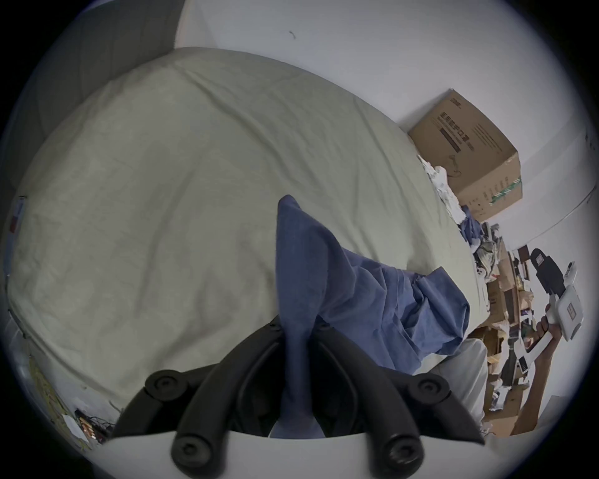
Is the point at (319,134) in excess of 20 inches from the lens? No
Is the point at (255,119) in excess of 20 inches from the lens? No
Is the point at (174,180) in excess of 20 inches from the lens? No
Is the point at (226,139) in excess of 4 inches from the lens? Yes
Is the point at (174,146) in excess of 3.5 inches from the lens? Yes
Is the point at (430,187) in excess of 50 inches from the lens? No
